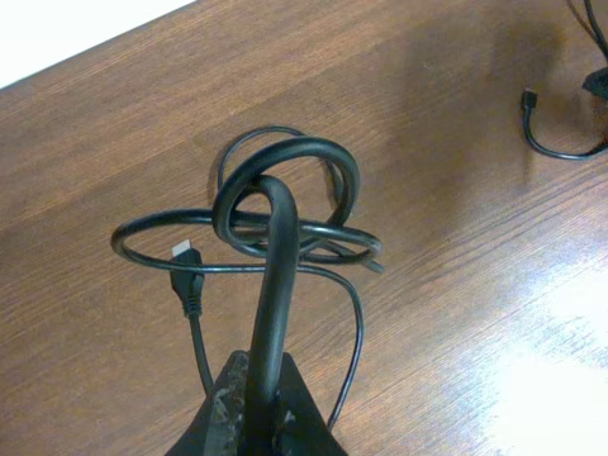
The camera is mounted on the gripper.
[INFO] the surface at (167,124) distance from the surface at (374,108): 23.6 cm
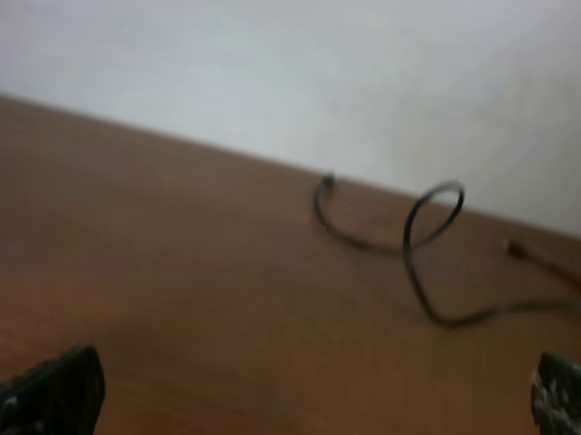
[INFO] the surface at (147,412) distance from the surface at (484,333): 28.2 cm
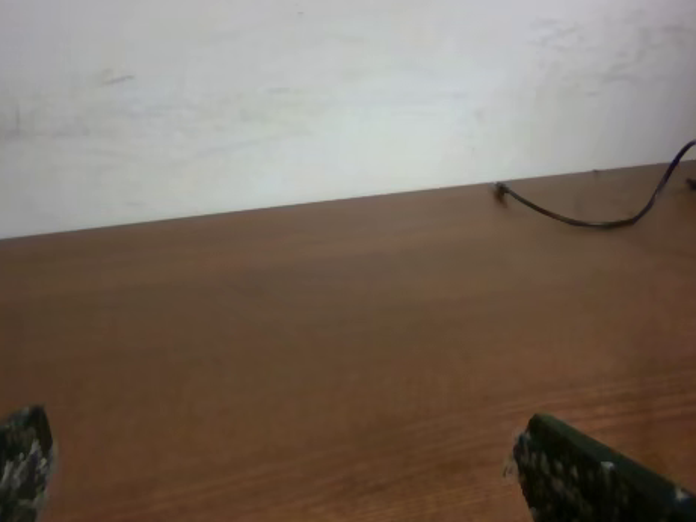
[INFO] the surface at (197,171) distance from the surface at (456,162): 35.0 cm
